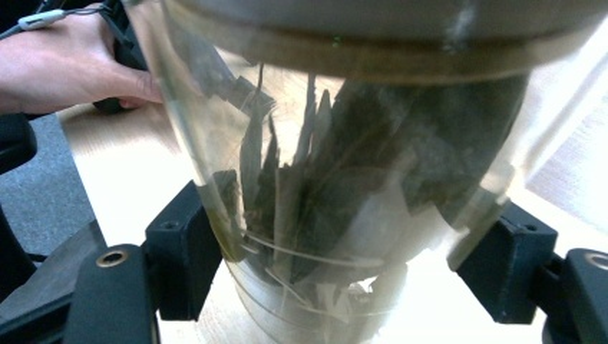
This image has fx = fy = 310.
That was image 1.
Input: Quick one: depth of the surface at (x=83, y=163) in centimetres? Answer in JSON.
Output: {"value_cm": 23.6}
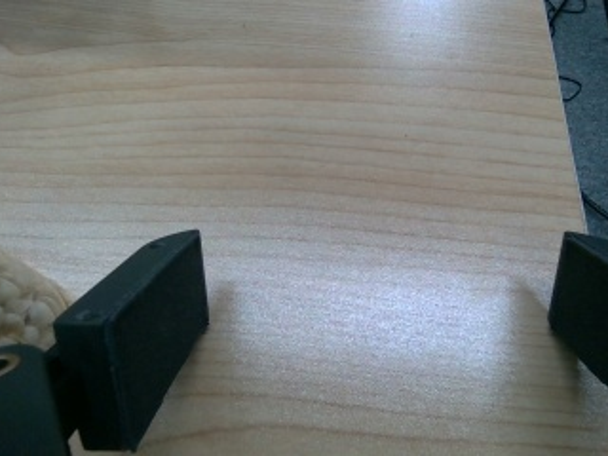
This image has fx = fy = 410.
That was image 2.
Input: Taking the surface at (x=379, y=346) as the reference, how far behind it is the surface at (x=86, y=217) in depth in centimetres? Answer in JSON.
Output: {"value_cm": 2.4}
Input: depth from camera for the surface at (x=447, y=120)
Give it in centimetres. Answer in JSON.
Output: {"value_cm": 12.8}
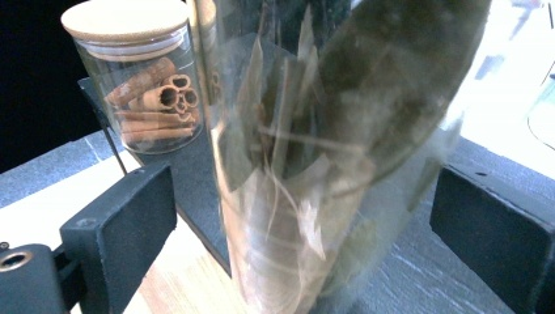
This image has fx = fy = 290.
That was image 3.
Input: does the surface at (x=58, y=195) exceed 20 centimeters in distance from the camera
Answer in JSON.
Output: {"value": true}
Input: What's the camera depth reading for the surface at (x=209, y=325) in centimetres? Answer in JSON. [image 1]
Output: {"value_cm": 15.5}
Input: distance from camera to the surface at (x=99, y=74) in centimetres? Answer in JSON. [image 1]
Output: {"value_cm": 21.6}
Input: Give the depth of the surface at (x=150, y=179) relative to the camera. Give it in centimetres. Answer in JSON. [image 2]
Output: {"value_cm": 12.5}
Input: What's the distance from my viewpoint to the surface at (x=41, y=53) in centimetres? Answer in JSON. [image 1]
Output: {"value_cm": 20.7}
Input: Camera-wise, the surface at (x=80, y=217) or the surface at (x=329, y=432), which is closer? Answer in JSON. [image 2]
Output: {"value": "surface at (x=329, y=432)"}
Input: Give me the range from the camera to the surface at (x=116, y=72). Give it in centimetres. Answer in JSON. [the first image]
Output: {"value_cm": 21.9}
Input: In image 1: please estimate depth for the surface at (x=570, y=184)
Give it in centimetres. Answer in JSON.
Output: {"value_cm": 20.5}
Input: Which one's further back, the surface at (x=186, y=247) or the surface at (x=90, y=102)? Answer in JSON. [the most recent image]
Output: {"value": "surface at (x=186, y=247)"}
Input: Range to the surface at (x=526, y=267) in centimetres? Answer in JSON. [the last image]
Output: {"value_cm": 6.3}
